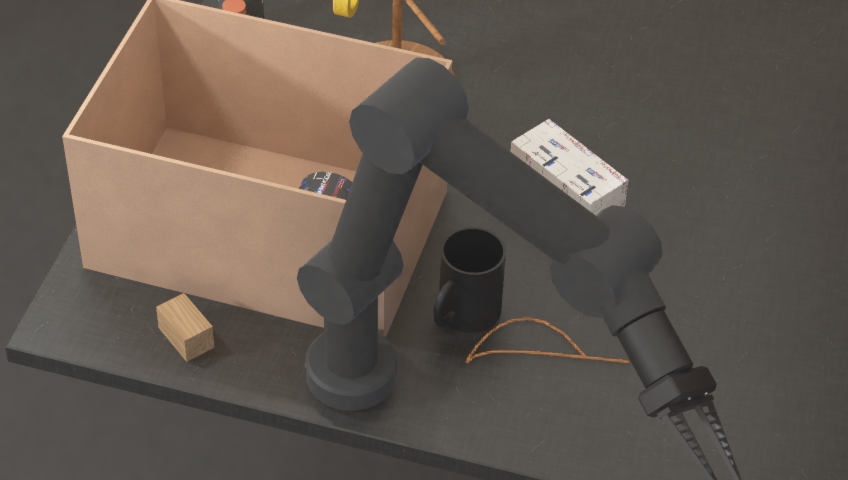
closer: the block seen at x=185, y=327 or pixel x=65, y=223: The block seen at x=185, y=327
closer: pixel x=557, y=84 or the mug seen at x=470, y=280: The mug seen at x=470, y=280
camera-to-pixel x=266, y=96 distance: 2.44m
